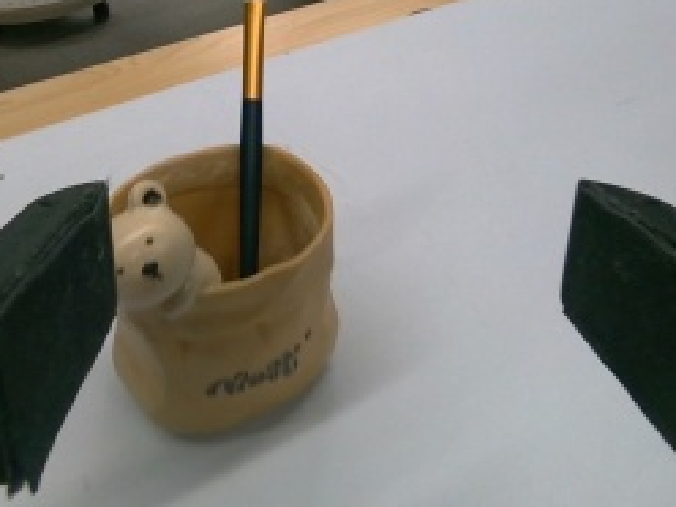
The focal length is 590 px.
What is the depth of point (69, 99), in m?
0.425
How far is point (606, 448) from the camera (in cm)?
20.2
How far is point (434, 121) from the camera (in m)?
0.353
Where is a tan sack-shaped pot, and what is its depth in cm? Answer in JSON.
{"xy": [216, 363], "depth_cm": 18.5}
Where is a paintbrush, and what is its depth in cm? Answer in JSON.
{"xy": [246, 164], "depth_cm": 20.2}
